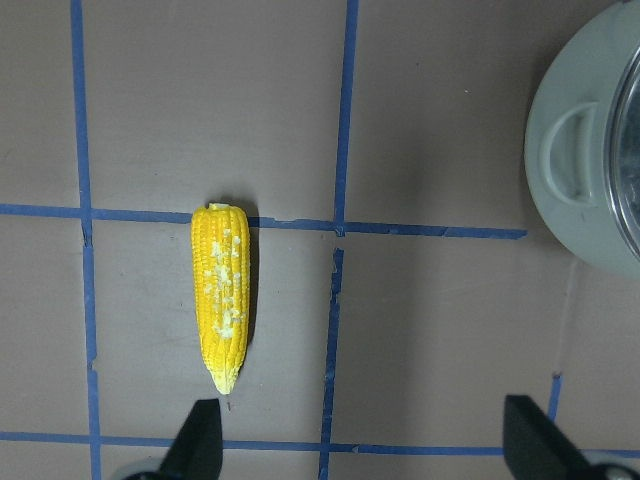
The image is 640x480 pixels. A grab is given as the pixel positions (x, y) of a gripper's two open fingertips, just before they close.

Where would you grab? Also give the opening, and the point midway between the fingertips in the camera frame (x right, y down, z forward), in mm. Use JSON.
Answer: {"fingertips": [[188, 299], [262, 299]], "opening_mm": 69, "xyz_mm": [-92, 54, 437]}

